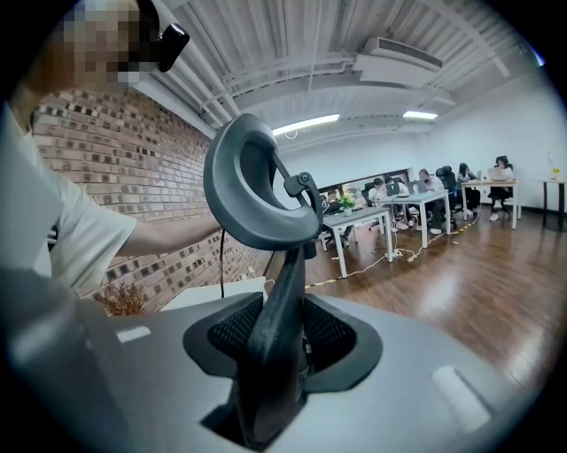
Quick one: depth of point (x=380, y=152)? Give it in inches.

124.3in.

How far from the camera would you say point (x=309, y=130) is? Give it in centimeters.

272.7cm.

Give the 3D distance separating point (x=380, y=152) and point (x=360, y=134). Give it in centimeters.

96.8cm.

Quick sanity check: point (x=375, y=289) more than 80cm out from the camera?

Yep.

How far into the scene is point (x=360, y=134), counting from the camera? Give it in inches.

109.8in.

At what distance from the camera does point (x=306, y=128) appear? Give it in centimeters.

271.0cm.

